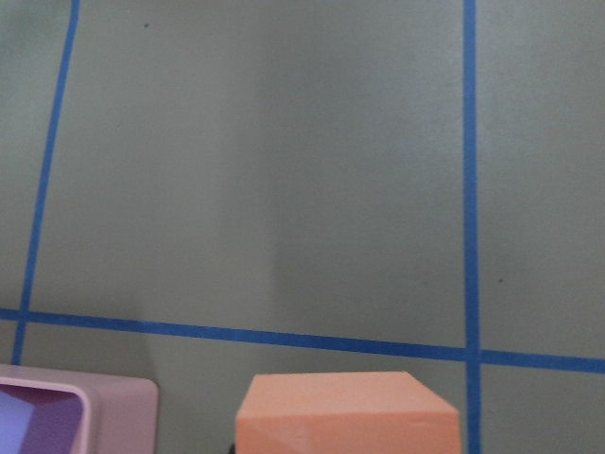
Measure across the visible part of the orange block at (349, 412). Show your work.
Physical span ≈ 6.1 cm
Endpoints: (237, 412), (457, 412)
Span in the image = 457 - 237 = 220 px
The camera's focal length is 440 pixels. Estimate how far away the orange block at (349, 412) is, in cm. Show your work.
Depth = focal length × physical span / span in the image = 440 × 6.1 / 220 = 12.2 cm
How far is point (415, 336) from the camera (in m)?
0.336
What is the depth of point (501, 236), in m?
0.338
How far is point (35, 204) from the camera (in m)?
0.430
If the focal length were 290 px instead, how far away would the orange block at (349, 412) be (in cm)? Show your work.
Depth = focal length × physical span / span in the image = 290 × 6.1 / 220 = 8.0 cm
